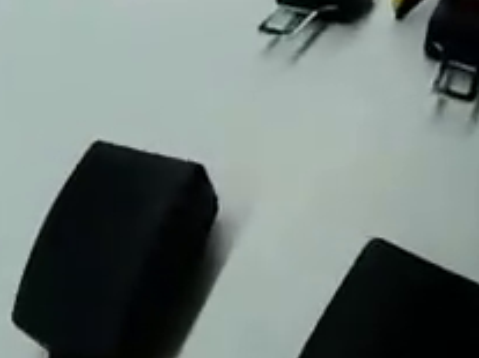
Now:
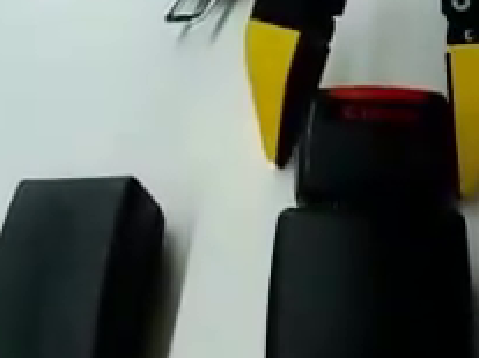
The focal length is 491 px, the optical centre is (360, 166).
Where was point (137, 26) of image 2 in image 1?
[230, 28]
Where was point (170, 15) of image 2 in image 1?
[263, 25]
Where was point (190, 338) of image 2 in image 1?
[215, 321]
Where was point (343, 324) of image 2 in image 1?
[359, 340]
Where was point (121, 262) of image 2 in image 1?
[172, 237]
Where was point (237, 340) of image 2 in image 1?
[257, 333]
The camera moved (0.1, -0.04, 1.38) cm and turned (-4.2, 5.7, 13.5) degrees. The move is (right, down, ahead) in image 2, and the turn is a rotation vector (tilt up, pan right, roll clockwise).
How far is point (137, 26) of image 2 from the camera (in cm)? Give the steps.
Same point in image 1: (230, 28)
Lens distortion: too large to triangulate
Estimated depth ≈ 23.5 cm
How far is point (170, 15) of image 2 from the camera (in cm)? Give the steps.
Same point in image 1: (263, 25)
Lens distortion: too large to triangulate
Estimated depth ≈ 22.9 cm
